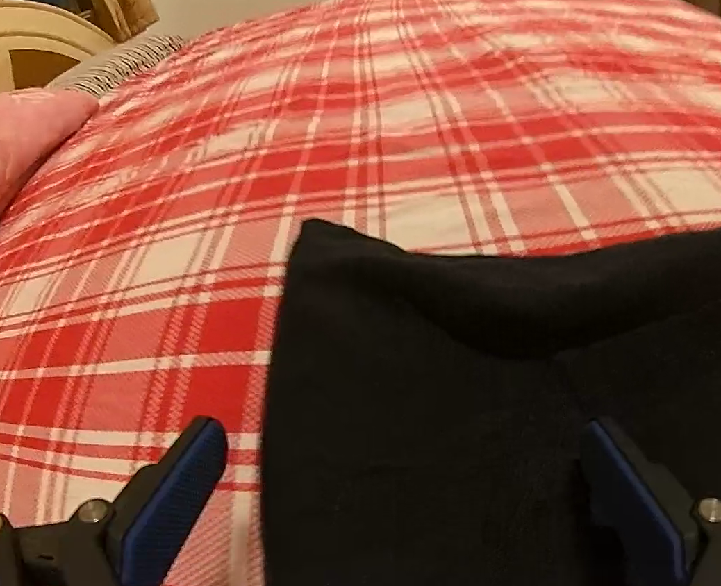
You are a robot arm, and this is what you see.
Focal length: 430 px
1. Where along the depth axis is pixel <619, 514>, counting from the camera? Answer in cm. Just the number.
7.7
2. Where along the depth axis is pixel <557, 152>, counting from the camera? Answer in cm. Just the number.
25.9
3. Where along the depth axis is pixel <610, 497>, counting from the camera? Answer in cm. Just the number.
8.3
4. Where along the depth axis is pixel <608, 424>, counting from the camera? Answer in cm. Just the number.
9.4
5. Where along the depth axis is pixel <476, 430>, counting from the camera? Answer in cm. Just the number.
11.7
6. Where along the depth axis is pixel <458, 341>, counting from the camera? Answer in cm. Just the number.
13.8
